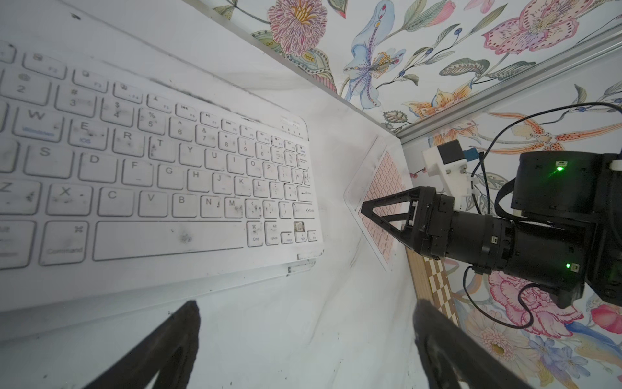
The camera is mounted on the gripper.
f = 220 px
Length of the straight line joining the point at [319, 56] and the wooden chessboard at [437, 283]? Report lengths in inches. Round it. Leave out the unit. 18
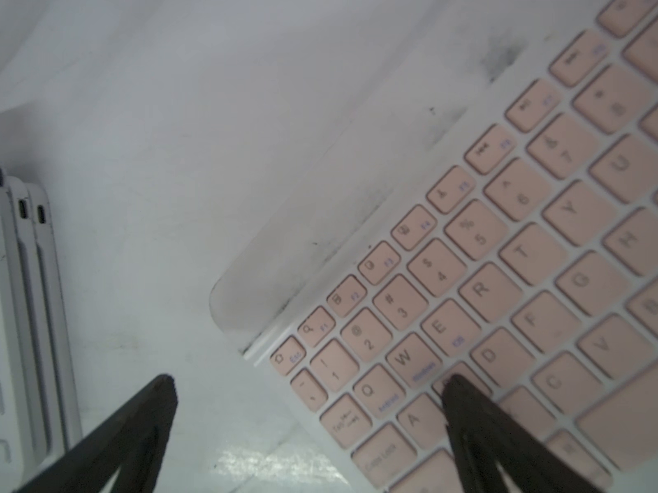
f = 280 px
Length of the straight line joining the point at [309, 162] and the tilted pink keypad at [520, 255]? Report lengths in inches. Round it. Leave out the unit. 3
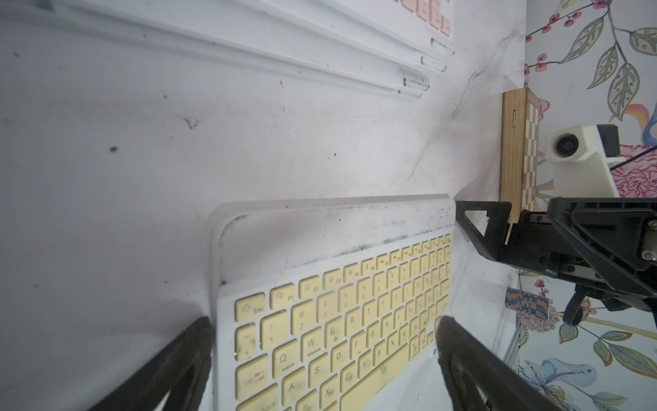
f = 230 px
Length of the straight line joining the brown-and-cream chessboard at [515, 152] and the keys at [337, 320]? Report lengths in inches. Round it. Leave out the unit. 16
